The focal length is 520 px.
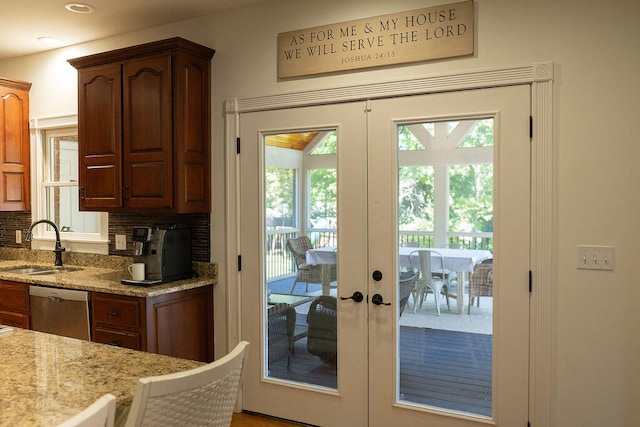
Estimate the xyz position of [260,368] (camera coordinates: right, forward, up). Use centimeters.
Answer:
(-38, 334, -100)

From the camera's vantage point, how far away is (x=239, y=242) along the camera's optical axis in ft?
11.2

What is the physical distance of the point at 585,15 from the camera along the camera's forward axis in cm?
248

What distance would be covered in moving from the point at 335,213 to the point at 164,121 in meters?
1.25

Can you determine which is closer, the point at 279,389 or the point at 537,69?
the point at 537,69

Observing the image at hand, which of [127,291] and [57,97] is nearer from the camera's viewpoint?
[127,291]

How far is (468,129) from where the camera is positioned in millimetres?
2746

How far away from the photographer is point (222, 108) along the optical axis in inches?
137

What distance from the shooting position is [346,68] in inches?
119

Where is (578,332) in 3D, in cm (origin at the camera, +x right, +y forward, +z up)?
(126, 252, -58)

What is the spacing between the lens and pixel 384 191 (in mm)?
2928

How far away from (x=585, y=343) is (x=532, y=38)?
1525 mm

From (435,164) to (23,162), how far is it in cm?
361

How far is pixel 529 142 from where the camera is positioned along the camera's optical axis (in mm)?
2586

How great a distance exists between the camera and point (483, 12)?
269 cm

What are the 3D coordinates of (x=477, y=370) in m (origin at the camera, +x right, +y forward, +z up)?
(0.85, 2.78, -0.84)

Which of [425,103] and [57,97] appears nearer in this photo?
[425,103]

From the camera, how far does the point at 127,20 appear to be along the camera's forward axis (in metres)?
3.66

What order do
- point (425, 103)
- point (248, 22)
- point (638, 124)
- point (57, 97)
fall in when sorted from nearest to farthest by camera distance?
1. point (638, 124)
2. point (425, 103)
3. point (248, 22)
4. point (57, 97)

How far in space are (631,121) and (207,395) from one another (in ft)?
7.35

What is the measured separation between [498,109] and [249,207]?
163 cm

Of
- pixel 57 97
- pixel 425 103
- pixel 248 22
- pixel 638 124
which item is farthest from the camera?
pixel 57 97

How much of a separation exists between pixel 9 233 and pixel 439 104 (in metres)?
4.05
